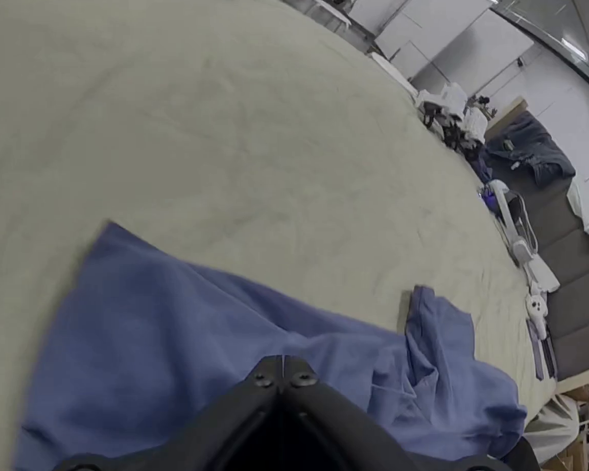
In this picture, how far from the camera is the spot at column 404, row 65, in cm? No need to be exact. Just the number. 347
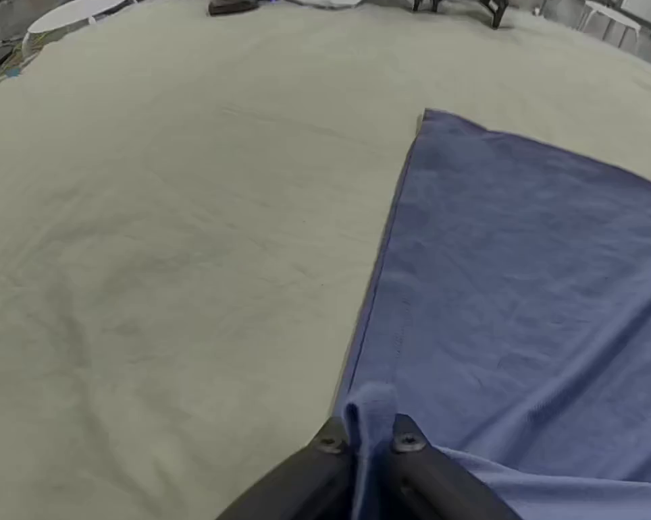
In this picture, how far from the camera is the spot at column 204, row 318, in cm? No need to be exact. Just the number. 20
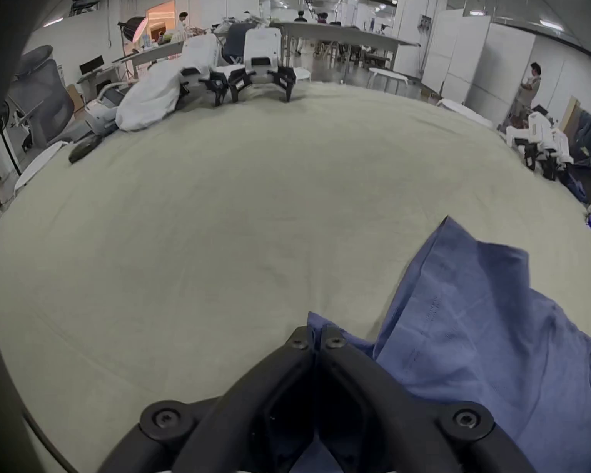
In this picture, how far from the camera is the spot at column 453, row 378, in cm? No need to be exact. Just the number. 9
